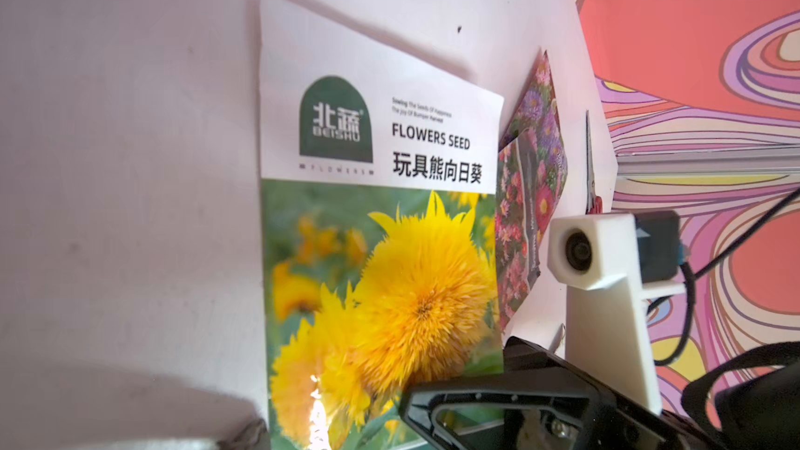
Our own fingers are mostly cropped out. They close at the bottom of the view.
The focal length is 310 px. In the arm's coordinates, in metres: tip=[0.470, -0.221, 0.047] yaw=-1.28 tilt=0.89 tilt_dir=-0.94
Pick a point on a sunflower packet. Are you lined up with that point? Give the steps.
Sunflower packet: at (376, 276)
Where the gripper would land if lowered vertically: (329, 397)
Offset right in the picture ~ 0.023 m
Offset up in the picture ~ 0.038 m
Picture right, in the arm's axes = (cos(yaw), sin(yaw)) = (cos(-1.28), sin(-1.28)) = (0.287, -0.958)
Picture up, in the arm's axes = (-sin(yaw), cos(yaw)) = (0.958, 0.287)
Move = offset right * picture right + offset up * picture up = 0.023 * (0.287, -0.958) + 0.038 * (0.958, 0.287) = (0.043, -0.011) m
Target = tip + move = (0.470, -0.221) + (0.043, -0.011) = (0.513, -0.232) m
Length of the move = sqrt(0.043**2 + (-0.011)**2) = 0.044 m
Lined up (within 0.02 m)? 0.044 >= 0.02, so no
